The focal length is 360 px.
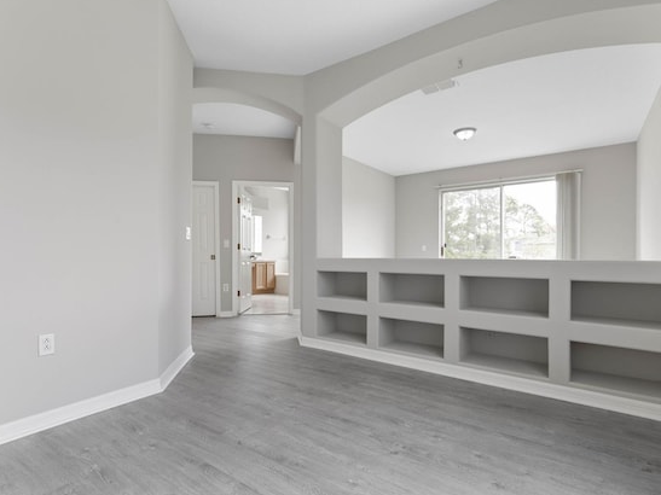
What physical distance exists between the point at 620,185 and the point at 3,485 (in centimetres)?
771

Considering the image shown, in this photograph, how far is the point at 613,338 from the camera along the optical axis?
219 cm

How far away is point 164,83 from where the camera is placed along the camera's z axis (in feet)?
8.52

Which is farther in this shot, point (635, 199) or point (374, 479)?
point (635, 199)

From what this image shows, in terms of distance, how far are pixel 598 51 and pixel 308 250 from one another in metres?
3.19

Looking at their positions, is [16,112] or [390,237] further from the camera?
[390,237]

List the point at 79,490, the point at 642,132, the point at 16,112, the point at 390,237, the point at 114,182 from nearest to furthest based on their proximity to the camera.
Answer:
1. the point at 79,490
2. the point at 16,112
3. the point at 114,182
4. the point at 642,132
5. the point at 390,237

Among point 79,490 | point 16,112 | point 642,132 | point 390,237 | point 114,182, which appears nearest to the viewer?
point 79,490

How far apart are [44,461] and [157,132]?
6.41 feet

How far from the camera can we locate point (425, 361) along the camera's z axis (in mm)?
2953

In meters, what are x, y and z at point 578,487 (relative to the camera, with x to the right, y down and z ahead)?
(1.01, 0.98, 1.44)

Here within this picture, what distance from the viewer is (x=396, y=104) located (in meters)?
4.35

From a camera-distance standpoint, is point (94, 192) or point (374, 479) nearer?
point (374, 479)

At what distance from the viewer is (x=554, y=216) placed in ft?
21.2

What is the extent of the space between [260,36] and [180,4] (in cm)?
64

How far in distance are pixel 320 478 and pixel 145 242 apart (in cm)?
180

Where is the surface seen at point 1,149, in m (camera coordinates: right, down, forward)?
(-1.69, -0.51, 1.84)

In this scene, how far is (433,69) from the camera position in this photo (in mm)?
3065

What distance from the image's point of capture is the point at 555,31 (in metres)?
2.47

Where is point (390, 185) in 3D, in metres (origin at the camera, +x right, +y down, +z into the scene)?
(1.39, -1.43, 8.18)

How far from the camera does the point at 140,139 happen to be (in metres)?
2.37

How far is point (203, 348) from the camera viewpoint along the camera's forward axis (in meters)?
3.58

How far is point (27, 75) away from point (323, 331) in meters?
2.98
